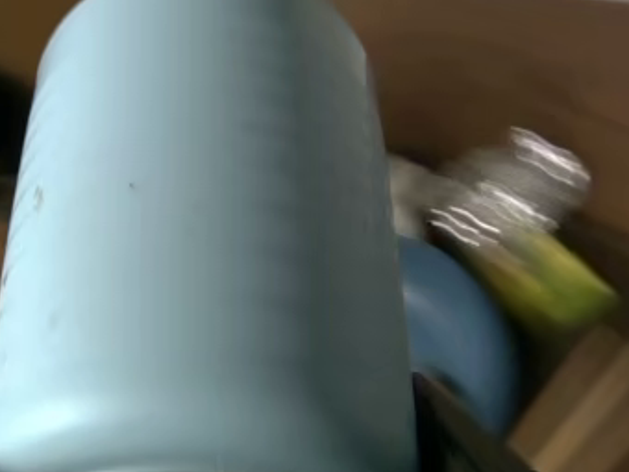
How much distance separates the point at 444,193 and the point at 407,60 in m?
0.190

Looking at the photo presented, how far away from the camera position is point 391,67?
0.623 metres

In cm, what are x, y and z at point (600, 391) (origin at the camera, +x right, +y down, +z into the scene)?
(16.5, 9.1, 39.2)

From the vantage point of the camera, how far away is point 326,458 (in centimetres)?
6.9

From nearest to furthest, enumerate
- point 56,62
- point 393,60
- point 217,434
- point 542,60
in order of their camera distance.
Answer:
point 217,434 < point 56,62 < point 542,60 < point 393,60

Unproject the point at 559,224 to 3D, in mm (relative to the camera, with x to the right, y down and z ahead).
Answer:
(169, -9, 459)

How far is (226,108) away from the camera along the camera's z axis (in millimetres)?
81

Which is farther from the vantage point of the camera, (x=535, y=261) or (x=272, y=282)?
(x=535, y=261)

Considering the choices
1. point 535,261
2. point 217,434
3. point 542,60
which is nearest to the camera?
point 217,434

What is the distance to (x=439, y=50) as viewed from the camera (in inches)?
23.98

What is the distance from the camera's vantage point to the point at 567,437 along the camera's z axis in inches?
15.12

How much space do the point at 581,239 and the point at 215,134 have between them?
417mm

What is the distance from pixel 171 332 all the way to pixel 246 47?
4.3cm

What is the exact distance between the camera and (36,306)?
0.072m

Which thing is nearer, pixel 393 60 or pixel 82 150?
pixel 82 150

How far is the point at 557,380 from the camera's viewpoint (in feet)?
1.327

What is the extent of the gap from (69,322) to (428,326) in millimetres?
398

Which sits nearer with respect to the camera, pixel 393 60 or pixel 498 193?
pixel 498 193

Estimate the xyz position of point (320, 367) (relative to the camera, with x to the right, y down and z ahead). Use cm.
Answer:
(0.0, 1.5, 7.2)

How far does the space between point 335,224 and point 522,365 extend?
36.7 centimetres

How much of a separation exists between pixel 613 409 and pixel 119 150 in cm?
38.0

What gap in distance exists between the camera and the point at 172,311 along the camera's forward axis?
0.225 feet

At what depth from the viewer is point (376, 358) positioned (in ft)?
0.262
